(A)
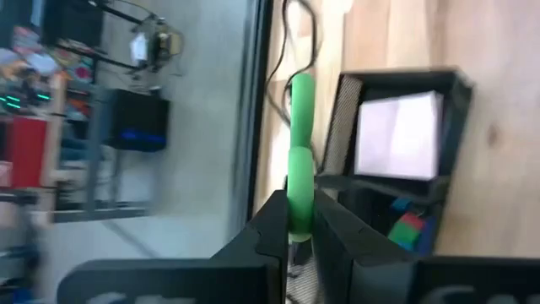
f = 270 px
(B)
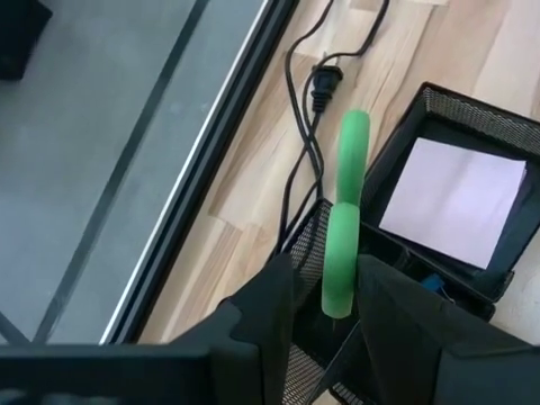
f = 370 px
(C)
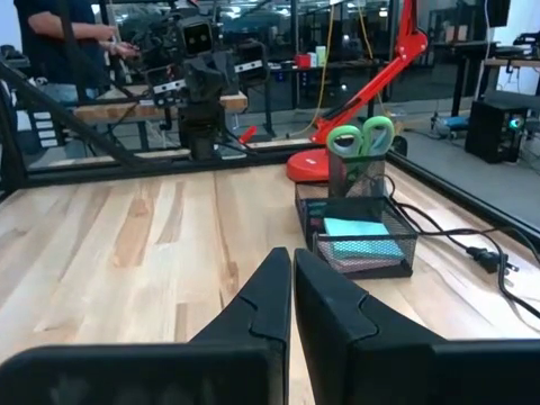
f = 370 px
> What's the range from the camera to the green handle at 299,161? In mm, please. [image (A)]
Approximately 109 millimeters
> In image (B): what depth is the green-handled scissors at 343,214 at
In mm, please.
Approximately 110 millimeters
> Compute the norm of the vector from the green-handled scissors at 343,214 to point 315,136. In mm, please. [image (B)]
Approximately 210 millimeters
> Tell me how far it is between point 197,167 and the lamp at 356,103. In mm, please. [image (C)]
Approximately 329 millimeters
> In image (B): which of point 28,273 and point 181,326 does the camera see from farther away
Point 28,273
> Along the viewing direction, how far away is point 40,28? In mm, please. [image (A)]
Approximately 2305 millimeters
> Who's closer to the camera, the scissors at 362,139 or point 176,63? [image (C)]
The scissors at 362,139
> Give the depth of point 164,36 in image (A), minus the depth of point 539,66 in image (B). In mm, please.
2348 millimeters
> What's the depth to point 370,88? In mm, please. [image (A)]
Approximately 290 millimeters
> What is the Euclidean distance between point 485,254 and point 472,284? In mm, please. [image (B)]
Approximately 21 millimeters
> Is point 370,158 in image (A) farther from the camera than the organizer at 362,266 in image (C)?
No
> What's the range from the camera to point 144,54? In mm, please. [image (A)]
Approximately 2646 millimeters
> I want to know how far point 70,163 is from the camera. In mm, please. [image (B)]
Approximately 1825 millimeters
